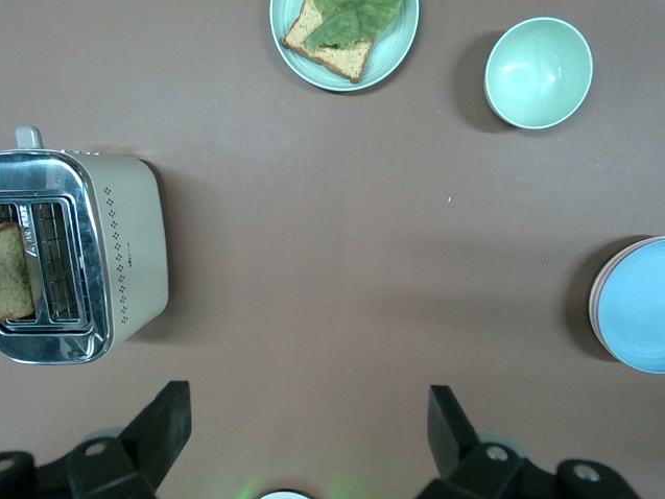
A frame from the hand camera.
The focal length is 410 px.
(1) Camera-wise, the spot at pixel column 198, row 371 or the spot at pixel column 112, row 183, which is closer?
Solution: The spot at pixel column 112, row 183
